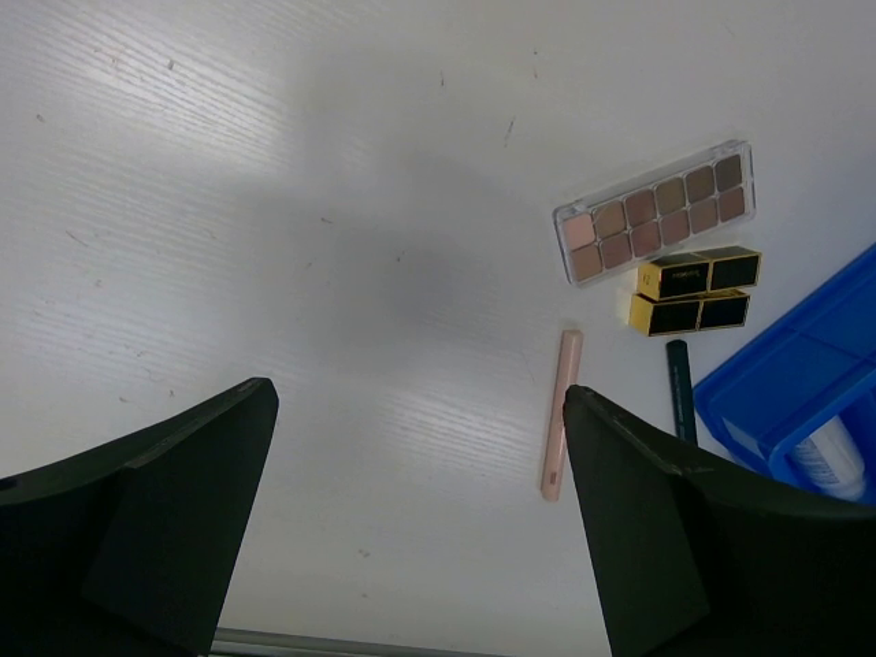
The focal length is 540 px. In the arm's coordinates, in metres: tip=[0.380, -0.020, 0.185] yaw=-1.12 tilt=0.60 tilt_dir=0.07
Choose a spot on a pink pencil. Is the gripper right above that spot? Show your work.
Pink pencil: pixel (572, 338)
Going straight down, the gripper lands at: (354, 268)
Error right in the image ≈ 0.140 m
Error up in the image ≈ -0.053 m
Image right, in the arm's axes = (cos(yaw), sin(yaw)) = (cos(-1.12), sin(-1.12)) = (0.436, -0.900)
Image up, in the arm's axes = (-sin(yaw), cos(yaw)) = (0.900, 0.436)
Move = error right · image right + error up · image up = 0.140 · (0.436, -0.900) + (-0.053) · (0.900, 0.436) = (0.013, -0.149) m
Goal = tip + move = (0.380, -0.020) + (0.013, -0.149) = (0.393, -0.169) m
Distance to move = √(0.013² + (-0.149)²) = 0.150 m
Lined up (within 0.02 m)? 0.150 ≥ 0.02, so no
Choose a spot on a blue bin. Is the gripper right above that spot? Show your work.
Blue bin: pixel (808, 372)
Going straight down, the gripper lands at: (354, 268)
Error right in the image ≈ 0.284 m
Error up in the image ≈ -0.072 m
Image right, in the arm's axes = (cos(yaw), sin(yaw)) = (cos(-1.12), sin(-1.12)) = (0.436, -0.900)
Image up, in the arm's axes = (-sin(yaw), cos(yaw)) = (0.900, 0.436)
Move = error right · image right + error up · image up = 0.284 · (0.436, -0.900) + (-0.072) · (0.900, 0.436) = (0.059, -0.287) m
Goal = tip + move = (0.380, -0.020) + (0.059, -0.287) = (0.439, -0.307) m
Distance to move = √(0.059² + (-0.287)²) = 0.293 m
Lined up (within 0.02 m)? 0.293 ≥ 0.02, so no
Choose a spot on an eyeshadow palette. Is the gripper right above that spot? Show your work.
Eyeshadow palette: pixel (627, 225)
Going straight down, the gripper lands at: (354, 268)
Error right in the image ≈ 0.167 m
Error up in the image ≈ 0.020 m
Image right, in the arm's axes = (cos(yaw), sin(yaw)) = (cos(-1.12), sin(-1.12)) = (0.436, -0.900)
Image up, in the arm's axes = (-sin(yaw), cos(yaw)) = (0.900, 0.436)
Move = error right · image right + error up · image up = 0.167 · (0.436, -0.900) + 0.020 · (0.900, 0.436) = (0.091, -0.142) m
Goal = tip + move = (0.380, -0.020) + (0.091, -0.142) = (0.471, -0.162) m
Distance to move = √(0.091² + (-0.142)²) = 0.169 m
Lined up (within 0.02 m)? 0.169 ≥ 0.02, so no
